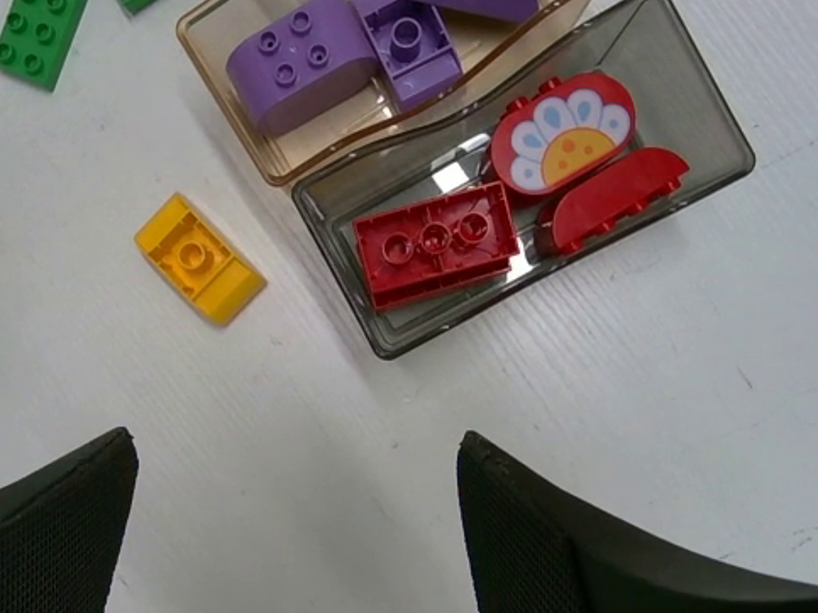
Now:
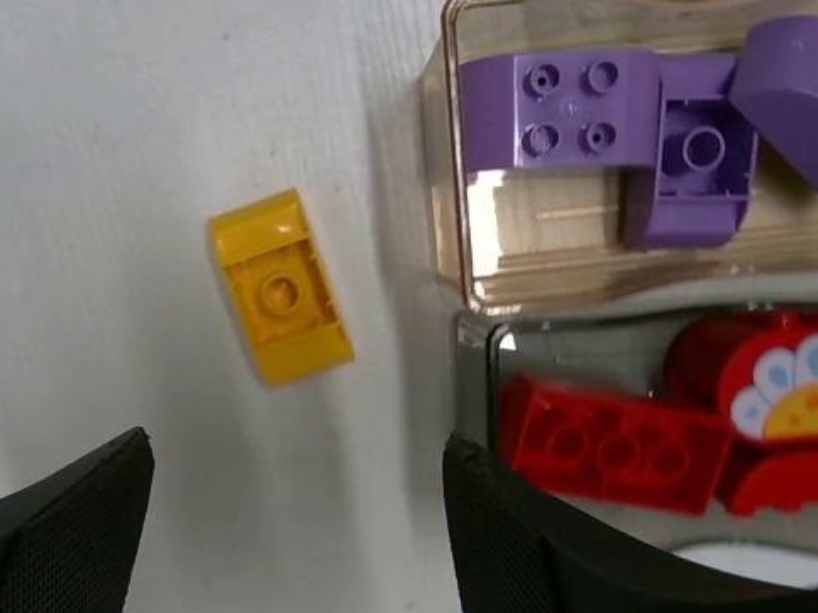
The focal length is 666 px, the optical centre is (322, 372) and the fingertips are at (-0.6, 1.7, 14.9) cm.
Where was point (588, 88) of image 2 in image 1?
[296, 33]
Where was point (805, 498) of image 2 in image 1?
[605, 214]
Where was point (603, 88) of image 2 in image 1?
[305, 28]
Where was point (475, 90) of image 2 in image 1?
[237, 69]
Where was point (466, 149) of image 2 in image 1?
[248, 106]
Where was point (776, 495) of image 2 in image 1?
[585, 223]
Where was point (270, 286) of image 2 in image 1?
[182, 254]
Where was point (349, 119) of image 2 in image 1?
[196, 137]
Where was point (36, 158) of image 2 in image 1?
[23, 254]
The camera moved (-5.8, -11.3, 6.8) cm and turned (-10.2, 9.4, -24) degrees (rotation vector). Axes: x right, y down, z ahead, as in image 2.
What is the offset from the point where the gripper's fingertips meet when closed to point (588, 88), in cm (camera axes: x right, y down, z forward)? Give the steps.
Same point in image 1: (296, 33)
Lens distortion: small
Corrected for the turn = (296, 33) rotated by (10.2, -9.4, 24) degrees = (364, -133)
Parallax in x = 364 - 588 = -224 px
Pixels from centre = 364 - 322 = 42 px
Depth = (focal length × move right - pixels from centre × move ahead) / parallax = (666 × (-5.8) - 42 × 6.8) / (-224) = (-3862.8 - 285.6) / (-224) = -4148.4 / (-224) = 18.5 cm
Right of the camera ≈ 7.5 cm
Down from the camera ≈ -8.0 cm
Offset = (right, down, depth) - fingertips = (7.5, -8.0, 18.5) - (-0.6, 1.7, 14.9) = (8.1, -9.7, 3.6) cm
If I closed now, would that point be between the fingertips? no
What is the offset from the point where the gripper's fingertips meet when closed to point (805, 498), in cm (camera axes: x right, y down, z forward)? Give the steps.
Same point in image 1: (605, 214)
Lens distortion: small
Corrected for the turn = (605, 214) rotated by (10.2, -9.4, 24) degrees = (557, 207)
Parallax in y = 207 - 498 = -291 px
Pixels from centre = 207 - 372 = -165 px
Depth = (focal length × move down - pixels from centre × move ahead) / parallax = (666 × (-11.3) - (-165) × 6.8) / (-291) = (-7525.8 - (-1122)) / (-291) = -6403.8 / (-291) = 22.0 cm
Right of the camera ≈ 16.2 cm
Down from the camera ≈ 4.2 cm
Offset = (right, down, depth) - fingertips = (16.2, 4.2, 22.0) - (-0.6, 1.7, 14.9) = (16.8, 2.5, 7.1) cm
If I closed now, would that point be between the fingertips? no
